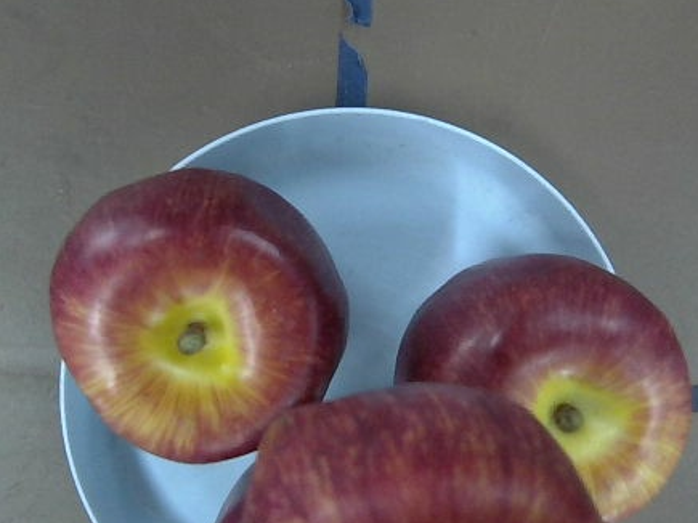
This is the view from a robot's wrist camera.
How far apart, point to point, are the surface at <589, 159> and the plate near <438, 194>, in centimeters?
5.3 centimeters.
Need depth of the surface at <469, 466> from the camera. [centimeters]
11.2 centimeters.
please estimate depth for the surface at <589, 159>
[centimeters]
24.6 centimeters.
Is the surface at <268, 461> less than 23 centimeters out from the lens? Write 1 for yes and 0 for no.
1
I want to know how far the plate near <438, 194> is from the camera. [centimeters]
24.1 centimeters.
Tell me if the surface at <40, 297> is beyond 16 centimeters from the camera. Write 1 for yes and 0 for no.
1
